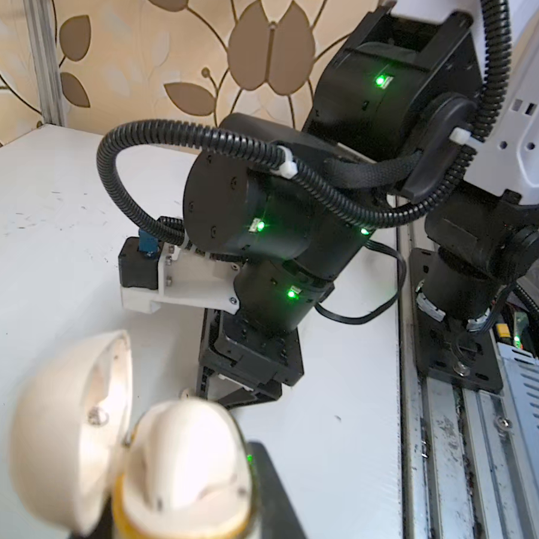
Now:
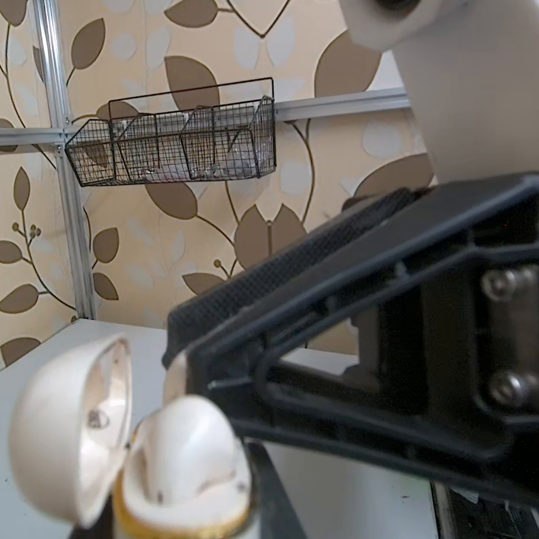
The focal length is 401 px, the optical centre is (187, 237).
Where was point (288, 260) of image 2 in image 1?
moved
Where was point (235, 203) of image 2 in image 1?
out of view
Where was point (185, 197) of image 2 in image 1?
out of view
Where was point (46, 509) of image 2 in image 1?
on the gripper
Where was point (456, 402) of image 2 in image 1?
moved
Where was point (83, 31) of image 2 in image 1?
out of view
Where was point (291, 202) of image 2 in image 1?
out of view
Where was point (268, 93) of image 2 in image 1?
out of view
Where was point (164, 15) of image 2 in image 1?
out of view
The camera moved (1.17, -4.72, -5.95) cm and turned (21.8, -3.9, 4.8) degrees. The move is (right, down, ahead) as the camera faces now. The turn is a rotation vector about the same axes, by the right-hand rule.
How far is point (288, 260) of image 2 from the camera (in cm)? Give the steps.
Match in image 1: it moved, so can't triangulate
Estimated depth ~ 10.4 cm
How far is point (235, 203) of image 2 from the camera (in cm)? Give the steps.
Match in image 1: out of view, so can't triangulate
Estimated depth ~ 81.7 cm
